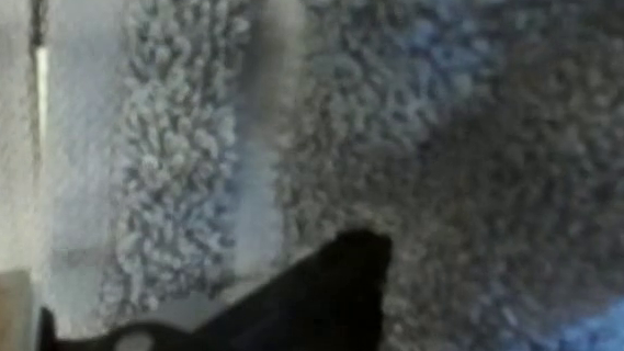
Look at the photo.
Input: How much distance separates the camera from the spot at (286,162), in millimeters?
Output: 149
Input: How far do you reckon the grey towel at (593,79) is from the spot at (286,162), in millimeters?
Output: 57
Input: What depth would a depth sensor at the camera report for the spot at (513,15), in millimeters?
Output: 128
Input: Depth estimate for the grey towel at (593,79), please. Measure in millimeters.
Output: 128
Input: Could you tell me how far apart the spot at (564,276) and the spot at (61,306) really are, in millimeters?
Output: 95
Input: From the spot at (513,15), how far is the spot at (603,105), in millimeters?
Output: 21
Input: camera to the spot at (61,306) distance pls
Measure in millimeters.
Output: 164
